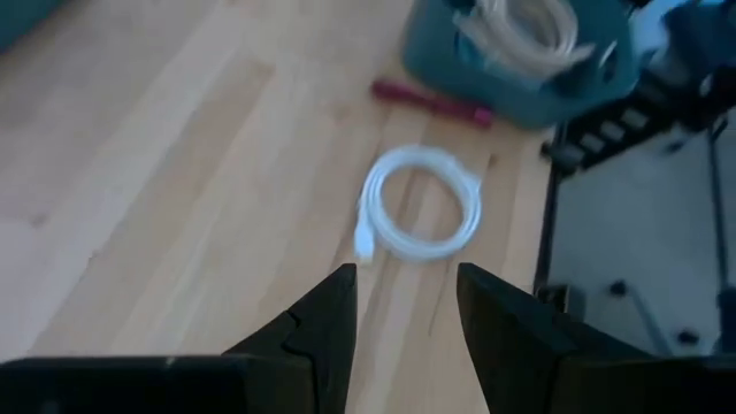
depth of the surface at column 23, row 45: 34.2 centimetres
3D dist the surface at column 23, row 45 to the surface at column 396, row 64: 38.2 centimetres
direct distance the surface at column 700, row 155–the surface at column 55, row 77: 282.2 centimetres
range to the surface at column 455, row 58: 43.7 centimetres
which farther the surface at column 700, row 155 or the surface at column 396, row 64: the surface at column 700, row 155
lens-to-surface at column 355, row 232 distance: 38.1 centimetres
